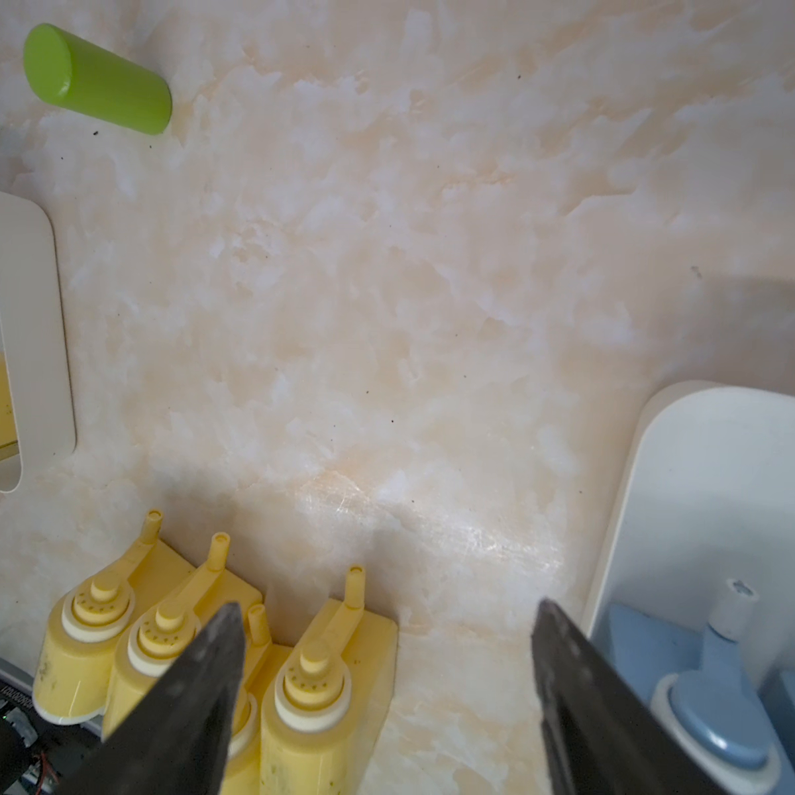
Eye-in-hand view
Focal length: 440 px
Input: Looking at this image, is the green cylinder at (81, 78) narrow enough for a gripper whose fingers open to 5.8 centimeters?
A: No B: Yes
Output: B: Yes
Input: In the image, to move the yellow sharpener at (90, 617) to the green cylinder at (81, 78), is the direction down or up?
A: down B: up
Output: B: up
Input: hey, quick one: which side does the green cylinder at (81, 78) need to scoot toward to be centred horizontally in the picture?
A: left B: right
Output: B: right
